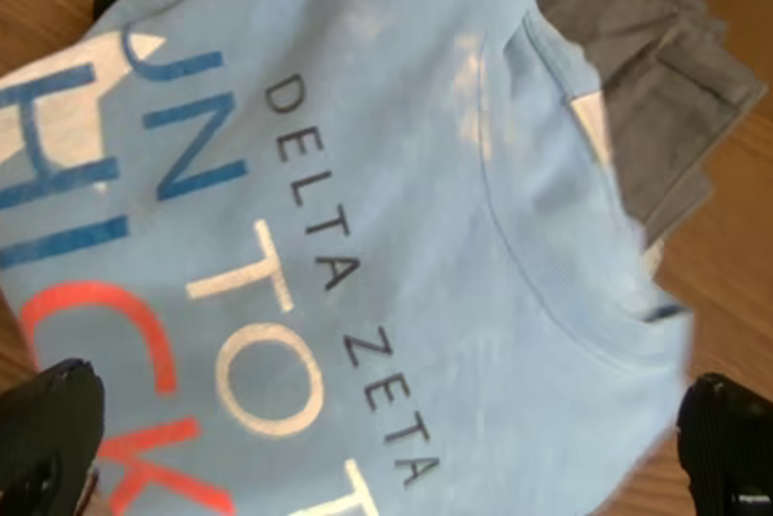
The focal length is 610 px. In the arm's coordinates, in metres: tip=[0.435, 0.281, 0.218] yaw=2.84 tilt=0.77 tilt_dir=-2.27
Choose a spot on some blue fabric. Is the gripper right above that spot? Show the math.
Blue fabric: at (353, 306)
Going straight down, the gripper lands at: (268, 360)
Offset right in the image: about 0.027 m
Offset up in the image: about 0.018 m
Image right, in the arm's axes = (cos(yaw), sin(yaw)) = (cos(2.84), sin(2.84)) = (-0.955, 0.297)
Image up, in the arm's axes = (-sin(yaw), cos(yaw)) = (-0.297, -0.955)
Move = offset right * image right + offset up * image up = 0.027 * (-0.955, 0.297) + 0.018 * (-0.297, -0.955) = (-0.031, -0.009) m
Target = tip + move = (0.435, 0.281) + (-0.031, -0.009) = (0.404, 0.272) m
Distance to move = sqrt((-0.031)^2 + (-0.009)^2) = 0.032 m
Lined up (within 0.02 m)? 0.032 >= 0.02, so no
